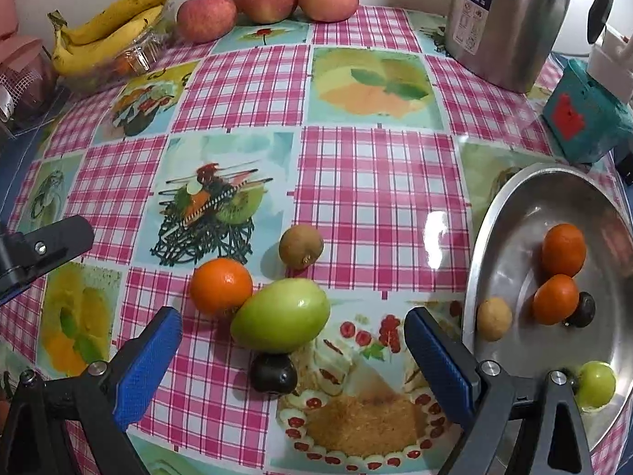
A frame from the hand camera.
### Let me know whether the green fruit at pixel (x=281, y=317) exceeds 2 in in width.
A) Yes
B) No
B) No

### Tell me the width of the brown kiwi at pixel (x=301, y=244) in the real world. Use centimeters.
2.6 cm

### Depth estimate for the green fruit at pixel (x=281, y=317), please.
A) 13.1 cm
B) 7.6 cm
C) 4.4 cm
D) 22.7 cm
A) 13.1 cm

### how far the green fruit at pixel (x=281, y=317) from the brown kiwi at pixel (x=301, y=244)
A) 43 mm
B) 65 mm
A) 43 mm

